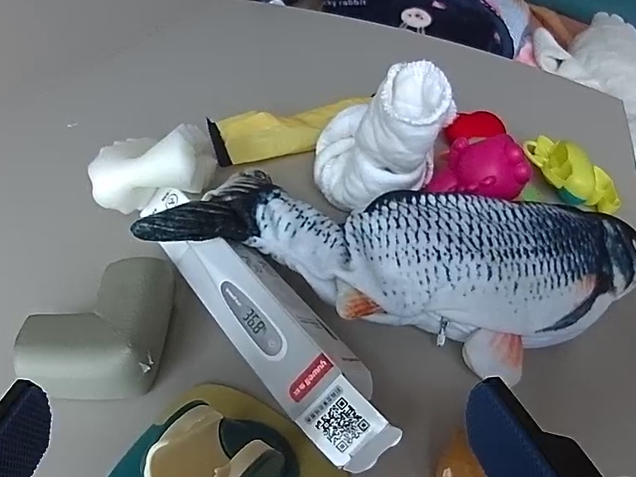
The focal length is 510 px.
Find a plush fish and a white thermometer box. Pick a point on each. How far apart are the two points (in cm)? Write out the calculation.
Plush fish: pixel (500, 277), depth ~ 19.7 cm
White thermometer box: pixel (302, 363), depth ~ 18.7 cm
Offset in the image plane ~ 9.0 cm
Depth offset = 19.7 - 18.7 = 1.0 cm
Straight-line distance = sqrt(offset in the image plane**2 + depth offset**2) = sqrt(9.0**2 + 1.0**2) = 9.1 cm
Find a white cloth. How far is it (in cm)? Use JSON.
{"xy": [376, 146], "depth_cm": 23.4}
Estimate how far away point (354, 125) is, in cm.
27.3
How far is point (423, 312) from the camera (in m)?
0.211
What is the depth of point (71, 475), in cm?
18.0
